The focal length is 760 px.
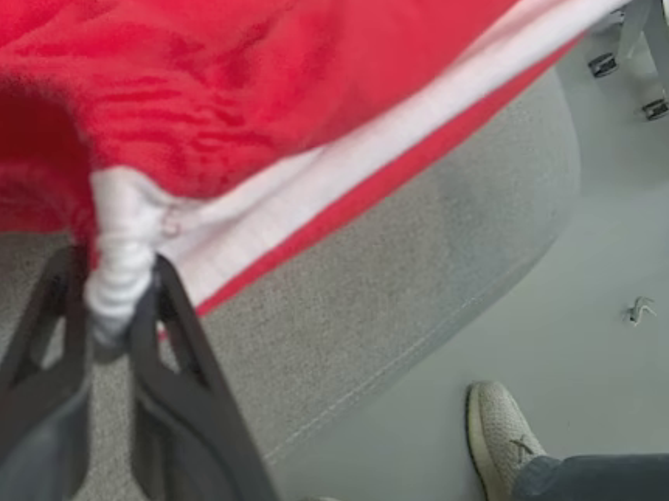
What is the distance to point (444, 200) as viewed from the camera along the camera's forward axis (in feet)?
1.217

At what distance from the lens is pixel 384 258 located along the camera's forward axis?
1.030 ft

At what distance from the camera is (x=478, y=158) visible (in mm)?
418

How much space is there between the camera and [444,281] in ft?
1.151

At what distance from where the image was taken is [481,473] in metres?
1.026

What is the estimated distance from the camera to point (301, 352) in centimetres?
25.7

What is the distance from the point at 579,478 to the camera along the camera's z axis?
2.960 ft
